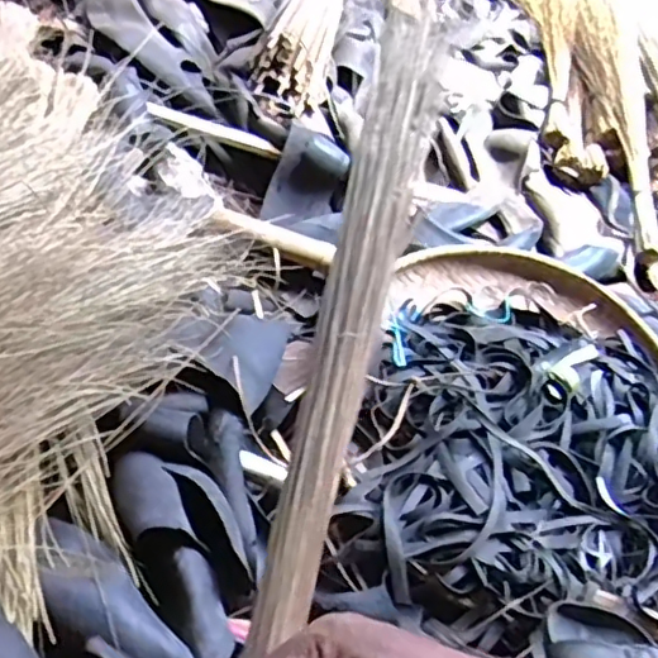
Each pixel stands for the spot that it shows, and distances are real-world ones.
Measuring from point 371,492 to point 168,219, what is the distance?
420 millimetres

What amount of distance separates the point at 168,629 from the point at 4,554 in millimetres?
169

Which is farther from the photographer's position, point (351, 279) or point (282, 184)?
point (282, 184)

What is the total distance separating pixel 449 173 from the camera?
4.236 feet

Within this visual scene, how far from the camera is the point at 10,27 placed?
104.8 centimetres

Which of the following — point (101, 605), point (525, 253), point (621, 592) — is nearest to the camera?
point (101, 605)

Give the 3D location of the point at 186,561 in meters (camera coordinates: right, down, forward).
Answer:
(-0.142, 0.232, 0.734)

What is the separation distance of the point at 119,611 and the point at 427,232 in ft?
2.273

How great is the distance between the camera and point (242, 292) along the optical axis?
107.6cm

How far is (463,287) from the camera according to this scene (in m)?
1.095

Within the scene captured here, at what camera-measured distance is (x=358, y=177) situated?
569 millimetres

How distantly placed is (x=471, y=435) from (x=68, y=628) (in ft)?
1.655

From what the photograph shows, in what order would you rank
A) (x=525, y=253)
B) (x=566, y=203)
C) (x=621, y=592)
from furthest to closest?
(x=566, y=203), (x=525, y=253), (x=621, y=592)

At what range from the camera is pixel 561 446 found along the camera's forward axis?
94.1cm

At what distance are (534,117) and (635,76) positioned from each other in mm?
230

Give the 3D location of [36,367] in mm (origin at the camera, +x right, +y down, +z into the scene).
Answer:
(-291, 38, 728)

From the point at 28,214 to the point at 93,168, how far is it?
13.3 centimetres

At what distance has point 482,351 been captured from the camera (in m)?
0.999

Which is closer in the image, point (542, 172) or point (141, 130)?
point (141, 130)

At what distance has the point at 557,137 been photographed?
4.583ft

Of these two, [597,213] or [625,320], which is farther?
[597,213]

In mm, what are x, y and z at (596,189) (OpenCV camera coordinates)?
(505, -264, 1366)

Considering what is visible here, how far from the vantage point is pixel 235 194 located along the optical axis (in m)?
1.208
